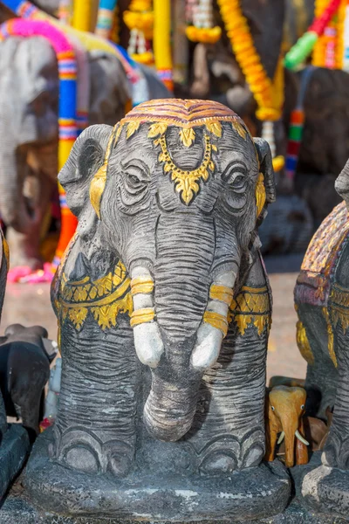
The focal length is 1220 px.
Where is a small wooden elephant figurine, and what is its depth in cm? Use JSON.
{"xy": [286, 424], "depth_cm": 178.8}
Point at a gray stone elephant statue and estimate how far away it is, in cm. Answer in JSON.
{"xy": [161, 319], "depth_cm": 153.5}
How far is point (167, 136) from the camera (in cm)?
160.4
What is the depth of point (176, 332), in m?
1.526
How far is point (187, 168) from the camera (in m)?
1.590
